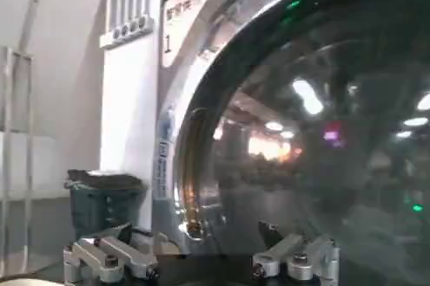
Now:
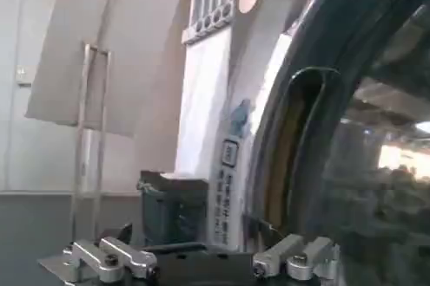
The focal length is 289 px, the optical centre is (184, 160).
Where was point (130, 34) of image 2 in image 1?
[52, 40]
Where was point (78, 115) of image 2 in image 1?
[4, 119]
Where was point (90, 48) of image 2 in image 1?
[13, 53]
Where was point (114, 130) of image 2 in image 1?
[40, 132]
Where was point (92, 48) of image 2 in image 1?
[15, 53]
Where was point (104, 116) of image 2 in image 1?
[30, 119]
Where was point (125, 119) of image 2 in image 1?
[51, 121]
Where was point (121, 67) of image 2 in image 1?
[44, 71]
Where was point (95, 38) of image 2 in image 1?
[18, 45]
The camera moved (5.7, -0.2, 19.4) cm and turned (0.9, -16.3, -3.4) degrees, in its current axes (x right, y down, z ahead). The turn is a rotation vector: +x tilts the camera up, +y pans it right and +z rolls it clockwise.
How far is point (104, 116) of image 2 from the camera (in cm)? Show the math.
Same point in image 1: (30, 119)
Lens distortion: small
Corrected for the turn = (30, 119) rotated by (-0.9, 16.3, 3.4) degrees = (126, 122)
Disparity in x = 126 - 104 = 22 px
Pixels from centre = 126 - 184 = -58 px
Depth = (focal length * move right - pixels from centre * move ahead) / disparity = (289 * 5.7 - (-58) * 19.4) / 22 = (1647.3 - (-1125.2)) / 22 = 2772.5 / 22 = 126.0 cm
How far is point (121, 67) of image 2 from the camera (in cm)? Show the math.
Same point in image 1: (44, 71)
Lens distortion: small
Corrected for the turn = (44, 71) rotated by (-0.9, 16.3, 3.4) degrees = (140, 78)
Disparity in x = 140 - 121 = 19 px
Pixels from centre = 140 - 184 = -44 px
Depth = (focal length * move right - pixels from centre * move ahead) / disparity = (289 * 5.7 - (-44) * 19.4) / 19 = (1647.3 - (-853.6)) / 19 = 2500.9 / 19 = 131.6 cm
